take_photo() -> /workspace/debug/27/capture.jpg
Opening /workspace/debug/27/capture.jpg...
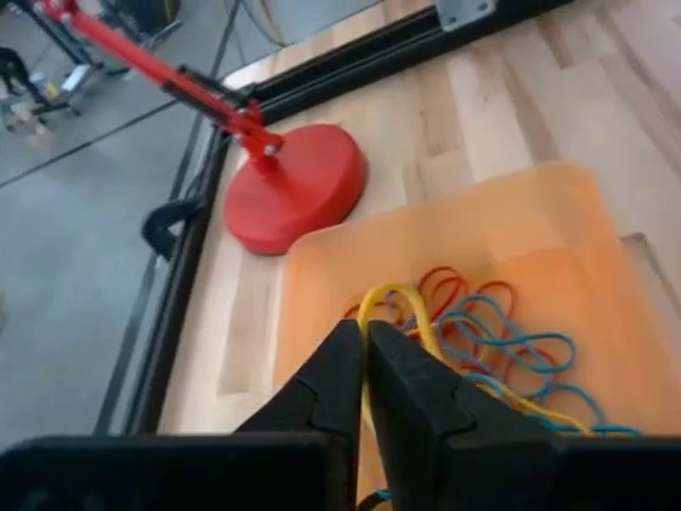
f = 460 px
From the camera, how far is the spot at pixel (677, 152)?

~0.306 m

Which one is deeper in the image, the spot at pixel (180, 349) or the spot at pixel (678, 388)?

The spot at pixel (180, 349)

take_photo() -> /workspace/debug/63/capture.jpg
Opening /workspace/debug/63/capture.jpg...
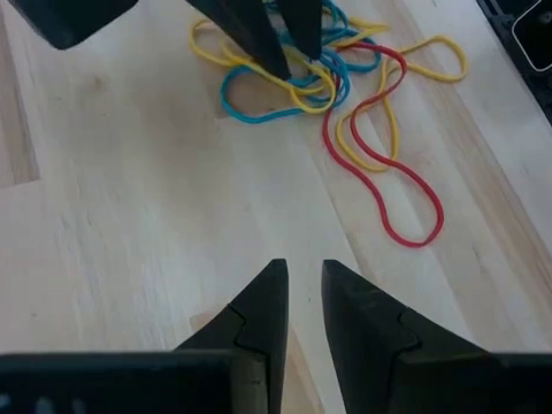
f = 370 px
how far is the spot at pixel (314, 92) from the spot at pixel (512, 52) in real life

~0.167 m

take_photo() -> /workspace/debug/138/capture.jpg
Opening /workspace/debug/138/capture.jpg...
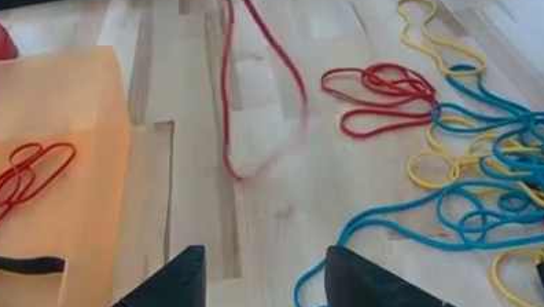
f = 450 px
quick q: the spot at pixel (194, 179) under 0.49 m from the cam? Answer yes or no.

Yes

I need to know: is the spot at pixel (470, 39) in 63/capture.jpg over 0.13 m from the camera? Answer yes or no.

Yes

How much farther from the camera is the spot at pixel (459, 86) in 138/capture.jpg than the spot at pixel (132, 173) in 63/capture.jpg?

0.185 m

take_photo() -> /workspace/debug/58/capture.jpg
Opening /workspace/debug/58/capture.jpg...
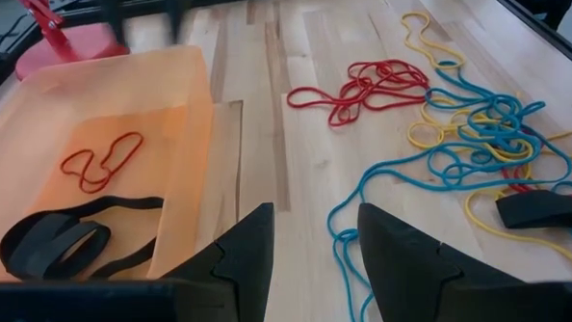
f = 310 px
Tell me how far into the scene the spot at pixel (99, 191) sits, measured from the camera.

~0.290 m

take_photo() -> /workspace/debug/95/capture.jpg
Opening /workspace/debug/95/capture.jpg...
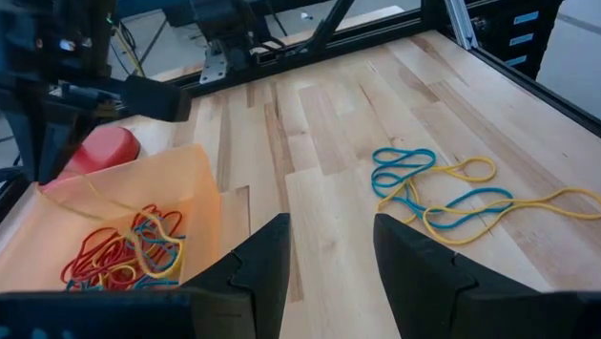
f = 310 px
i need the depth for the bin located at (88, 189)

~0.353 m

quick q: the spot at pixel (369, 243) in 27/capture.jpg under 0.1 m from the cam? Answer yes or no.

No

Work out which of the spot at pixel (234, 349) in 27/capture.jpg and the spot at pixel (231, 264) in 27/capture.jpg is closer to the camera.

The spot at pixel (234, 349) in 27/capture.jpg

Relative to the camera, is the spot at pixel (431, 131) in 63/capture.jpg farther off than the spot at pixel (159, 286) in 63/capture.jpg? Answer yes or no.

Yes

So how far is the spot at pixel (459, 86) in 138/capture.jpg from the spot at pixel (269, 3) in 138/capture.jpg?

~0.224 m

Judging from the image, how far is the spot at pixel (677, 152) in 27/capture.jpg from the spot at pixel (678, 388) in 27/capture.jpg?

~0.161 m

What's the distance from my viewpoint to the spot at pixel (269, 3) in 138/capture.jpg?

~0.492 m

